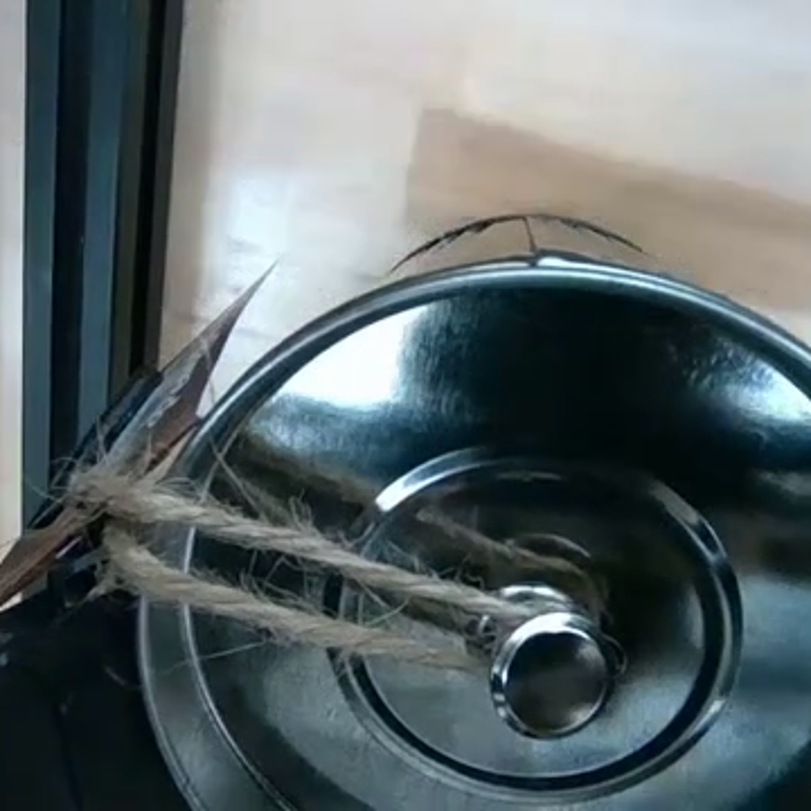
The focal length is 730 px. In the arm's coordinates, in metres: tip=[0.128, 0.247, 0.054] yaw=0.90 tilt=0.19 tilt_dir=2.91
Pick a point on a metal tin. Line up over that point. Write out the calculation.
Metal tin: at (546, 541)
Going straight down, the gripper lands at: (517, 541)
Error right in the image ≈ 0.003 m
Error up in the image ≈ 0.011 m
Image right, in the arm's axes = (cos(yaw), sin(yaw)) = (cos(0.90), sin(0.90)) = (0.622, 0.783)
Image up, in the arm's axes = (-sin(yaw), cos(yaw)) = (-0.783, 0.622)
Move = error right × image right + error up × image up = 0.003 × (0.622, 0.783) + 0.011 × (-0.783, 0.622) = (-0.007, 0.009) m
Target = tip + move = (0.128, 0.247) + (-0.007, 0.009) = (0.121, 0.256) m
Length of the move = √((-0.007)² + 0.009²) = 0.011 m
Lined up already (within 0.02 m)? 0.011 < 0.02, so yes
